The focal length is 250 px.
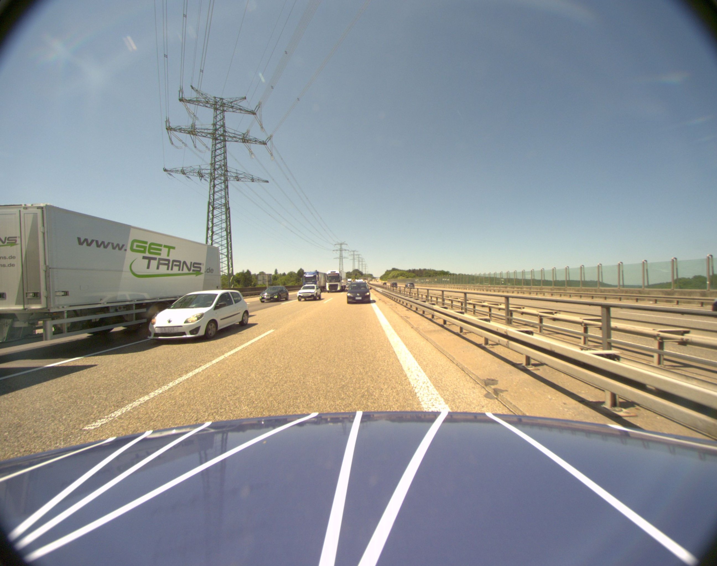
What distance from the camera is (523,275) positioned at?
37445 mm

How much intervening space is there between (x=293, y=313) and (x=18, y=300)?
969 cm

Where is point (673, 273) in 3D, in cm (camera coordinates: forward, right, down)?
(1956, 2437, -94)

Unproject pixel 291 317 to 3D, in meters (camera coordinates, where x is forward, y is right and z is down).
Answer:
(12.87, -3.49, 1.63)

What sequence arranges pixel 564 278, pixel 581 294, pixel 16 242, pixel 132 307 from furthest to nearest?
pixel 564 278
pixel 581 294
pixel 132 307
pixel 16 242

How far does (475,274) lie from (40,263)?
189 feet

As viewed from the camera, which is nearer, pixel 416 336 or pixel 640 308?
pixel 416 336

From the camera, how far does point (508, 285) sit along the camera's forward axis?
4147cm

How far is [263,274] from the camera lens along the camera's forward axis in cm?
4402

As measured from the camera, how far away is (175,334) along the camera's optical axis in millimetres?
6943

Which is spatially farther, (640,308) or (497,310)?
(640,308)

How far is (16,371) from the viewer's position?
559 cm

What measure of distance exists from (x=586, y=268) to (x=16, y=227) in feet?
128

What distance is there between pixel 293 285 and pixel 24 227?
55993 mm

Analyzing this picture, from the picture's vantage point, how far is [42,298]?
5.79 metres

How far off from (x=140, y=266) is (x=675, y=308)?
101 feet

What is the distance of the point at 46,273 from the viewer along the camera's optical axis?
5.64 meters

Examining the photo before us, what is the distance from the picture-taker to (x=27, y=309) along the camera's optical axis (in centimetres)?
579

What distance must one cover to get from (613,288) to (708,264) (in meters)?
6.86

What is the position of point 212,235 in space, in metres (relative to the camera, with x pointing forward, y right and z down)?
(74.67, -43.78, -15.08)

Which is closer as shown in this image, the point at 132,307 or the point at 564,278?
the point at 132,307

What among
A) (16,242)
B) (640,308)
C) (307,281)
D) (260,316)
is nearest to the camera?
(16,242)

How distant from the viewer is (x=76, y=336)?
7383 millimetres
